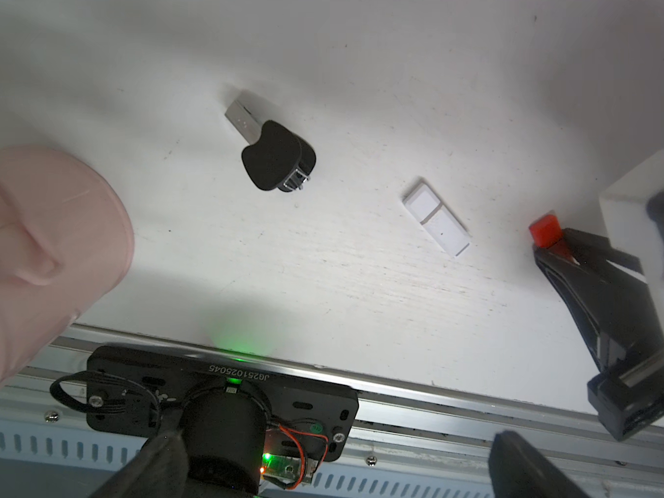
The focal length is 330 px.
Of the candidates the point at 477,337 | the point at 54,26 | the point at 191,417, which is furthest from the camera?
the point at 477,337

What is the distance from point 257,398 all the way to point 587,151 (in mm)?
273

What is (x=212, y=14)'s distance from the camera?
0.175 meters

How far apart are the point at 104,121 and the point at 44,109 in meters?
0.030

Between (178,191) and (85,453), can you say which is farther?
(85,453)

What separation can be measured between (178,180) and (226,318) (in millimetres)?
92

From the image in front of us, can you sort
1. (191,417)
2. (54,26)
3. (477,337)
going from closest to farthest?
(54,26)
(191,417)
(477,337)

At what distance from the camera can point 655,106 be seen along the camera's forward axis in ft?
0.666

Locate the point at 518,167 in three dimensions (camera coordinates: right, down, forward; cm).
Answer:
(12.0, -4.9, 21.1)

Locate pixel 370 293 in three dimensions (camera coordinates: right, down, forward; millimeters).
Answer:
(28, 30, 236)

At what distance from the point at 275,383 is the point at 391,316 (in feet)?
0.324

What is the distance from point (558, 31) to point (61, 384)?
0.357 m

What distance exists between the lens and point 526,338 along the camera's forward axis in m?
0.258

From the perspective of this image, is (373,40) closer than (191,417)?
Yes

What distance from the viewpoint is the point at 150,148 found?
19.4 cm

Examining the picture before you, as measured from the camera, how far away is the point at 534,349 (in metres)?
0.263

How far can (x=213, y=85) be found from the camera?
0.186 m

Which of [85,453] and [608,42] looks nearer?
[608,42]

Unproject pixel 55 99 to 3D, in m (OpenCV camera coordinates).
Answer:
(-0.147, -0.074, 0.184)

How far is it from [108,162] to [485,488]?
404 mm

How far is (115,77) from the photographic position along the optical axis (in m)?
0.182

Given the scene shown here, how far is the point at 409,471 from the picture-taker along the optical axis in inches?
11.66

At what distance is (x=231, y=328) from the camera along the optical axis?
0.238 metres
